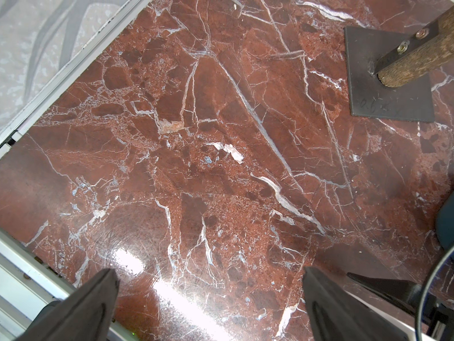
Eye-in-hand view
the dark base plate seen at [405, 103] horizontal side vs hand: Right.
vertical gripper jog to the dark base plate seen at [405, 103] in wrist frame: Up by 40 millimeters.
end effector approach offset of the dark base plate seen at [405, 103]: 249 millimeters.
